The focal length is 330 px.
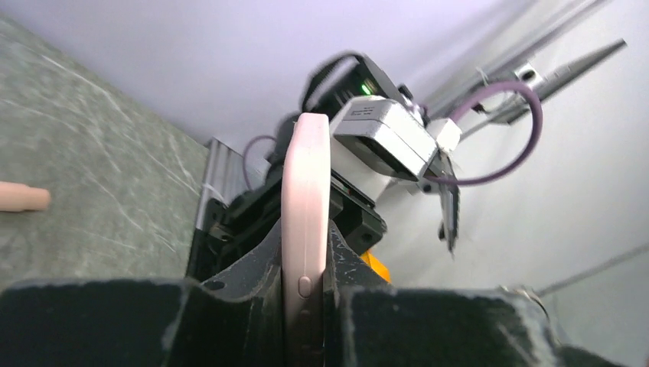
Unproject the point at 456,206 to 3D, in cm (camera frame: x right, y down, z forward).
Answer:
(27.3, 4.4, 67.8)

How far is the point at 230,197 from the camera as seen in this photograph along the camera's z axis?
0.682 metres

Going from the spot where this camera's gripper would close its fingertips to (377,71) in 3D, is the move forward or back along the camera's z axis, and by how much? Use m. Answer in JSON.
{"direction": "forward", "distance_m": 0.093}

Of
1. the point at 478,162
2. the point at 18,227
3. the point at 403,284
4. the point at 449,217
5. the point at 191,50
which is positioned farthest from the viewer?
the point at 403,284

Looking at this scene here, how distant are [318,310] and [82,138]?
550mm

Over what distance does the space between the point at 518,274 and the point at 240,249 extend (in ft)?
6.868

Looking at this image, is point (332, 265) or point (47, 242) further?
point (47, 242)

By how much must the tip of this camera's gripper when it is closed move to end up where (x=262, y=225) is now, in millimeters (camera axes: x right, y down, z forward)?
(-32, 7, 56)

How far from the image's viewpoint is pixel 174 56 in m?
0.622

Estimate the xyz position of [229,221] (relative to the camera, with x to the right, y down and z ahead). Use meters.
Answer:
(-0.065, 0.025, 0.229)

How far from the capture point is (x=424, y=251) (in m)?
1.548

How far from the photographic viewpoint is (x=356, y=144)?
18.0cm

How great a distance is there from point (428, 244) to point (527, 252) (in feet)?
2.026

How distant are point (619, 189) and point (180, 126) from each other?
5.576 feet

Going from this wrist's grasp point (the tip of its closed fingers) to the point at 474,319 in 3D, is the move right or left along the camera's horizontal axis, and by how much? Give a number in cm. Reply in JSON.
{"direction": "right", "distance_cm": 2.1}

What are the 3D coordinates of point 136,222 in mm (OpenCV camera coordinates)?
(-274, 53, 480)

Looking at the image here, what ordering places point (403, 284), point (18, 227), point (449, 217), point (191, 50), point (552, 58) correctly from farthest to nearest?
point (403, 284) → point (552, 58) → point (449, 217) → point (191, 50) → point (18, 227)

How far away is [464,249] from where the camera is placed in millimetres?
1598

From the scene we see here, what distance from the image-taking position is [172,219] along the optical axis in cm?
53.4

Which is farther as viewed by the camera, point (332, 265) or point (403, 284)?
point (403, 284)

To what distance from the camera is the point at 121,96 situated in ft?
1.987

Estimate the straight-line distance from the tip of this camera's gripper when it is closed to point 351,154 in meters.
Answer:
0.067

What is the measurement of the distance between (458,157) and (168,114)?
2.995ft

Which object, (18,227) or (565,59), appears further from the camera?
(565,59)

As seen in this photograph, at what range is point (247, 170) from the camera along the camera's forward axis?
79.9cm

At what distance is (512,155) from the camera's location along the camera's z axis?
1173 mm

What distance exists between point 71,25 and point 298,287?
2.324ft
